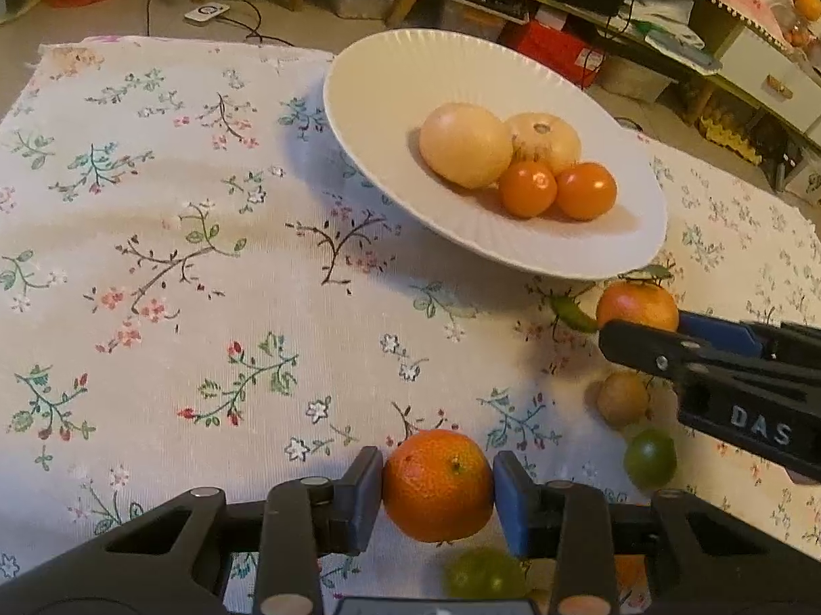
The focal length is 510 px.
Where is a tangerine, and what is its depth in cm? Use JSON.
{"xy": [436, 494], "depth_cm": 13.6}
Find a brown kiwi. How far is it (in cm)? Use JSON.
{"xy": [622, 400], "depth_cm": 22.8}
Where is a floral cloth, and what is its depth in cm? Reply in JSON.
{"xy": [114, 289], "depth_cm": 18.1}
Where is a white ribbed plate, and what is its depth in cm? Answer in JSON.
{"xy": [385, 86], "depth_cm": 26.3}
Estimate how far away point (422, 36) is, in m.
0.284
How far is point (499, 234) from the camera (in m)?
0.235
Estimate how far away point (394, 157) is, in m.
0.238
